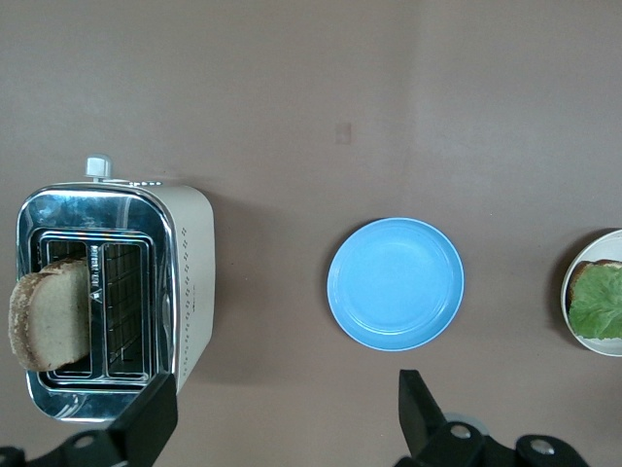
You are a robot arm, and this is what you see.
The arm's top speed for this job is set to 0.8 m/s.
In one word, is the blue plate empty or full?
Empty
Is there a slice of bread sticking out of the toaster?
Yes, a slice of bread is sticking out of the toaster.
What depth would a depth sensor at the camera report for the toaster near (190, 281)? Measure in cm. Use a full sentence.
The toaster near (190, 281) is at a depth of 41.2 cm.
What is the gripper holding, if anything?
Nothing
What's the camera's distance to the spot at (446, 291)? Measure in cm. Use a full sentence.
Measured from the camera, the spot at (446, 291) is 55.5 cm away.
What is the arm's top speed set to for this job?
The arm's top speed is set to 0.8 m/s.
